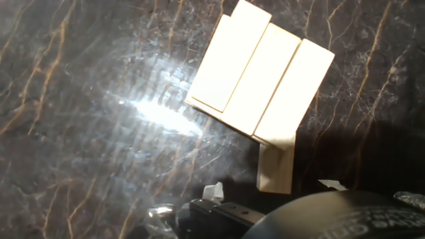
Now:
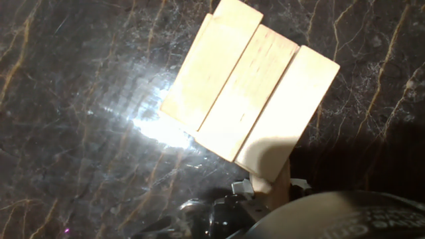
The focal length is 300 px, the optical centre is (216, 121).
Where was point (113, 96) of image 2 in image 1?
[141, 88]
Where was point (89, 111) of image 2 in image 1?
[120, 101]
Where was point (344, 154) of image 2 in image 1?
[339, 131]
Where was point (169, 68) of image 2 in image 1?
[188, 62]
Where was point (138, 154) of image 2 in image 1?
[164, 137]
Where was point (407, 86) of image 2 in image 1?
[391, 72]
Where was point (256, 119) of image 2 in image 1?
[269, 100]
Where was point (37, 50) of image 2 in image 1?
[72, 49]
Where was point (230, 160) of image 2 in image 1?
[250, 134]
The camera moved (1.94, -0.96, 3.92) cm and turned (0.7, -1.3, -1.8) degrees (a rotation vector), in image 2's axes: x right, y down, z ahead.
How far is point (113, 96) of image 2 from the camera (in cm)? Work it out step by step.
Match in image 1: (141, 88)
Lens distortion: small
With the camera's turn undone = (141, 88) rotated by (-0.7, 1.3, 1.8) degrees = (149, 90)
Parallax in x = 149 - 113 = 36 px
Pixels from centre = 149 - 216 = -67 px
Depth = (focal length * move right - pixels from centre * move ahead) / parallax = (300 * 1.94 - (-67) * 3.92) / 36 = (582 - (-262.64)) / 36 = 844.64 / 36 = 23.5 cm
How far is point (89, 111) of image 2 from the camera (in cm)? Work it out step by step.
Match in image 1: (120, 101)
Lens distortion: small
With the camera's turn undone = (120, 101) rotated by (-0.7, 1.3, 1.8) degrees = (128, 102)
Parallax in x = 128 - 89 = 39 px
Pixels from centre = 128 - 216 = -88 px
Depth = (focal length * move right - pixels from centre * move ahead) / parallax = (300 * 1.94 - (-88) * 3.92) / 39 = (582 - (-344.96)) / 39 = 926.96 / 39 = 23.8 cm
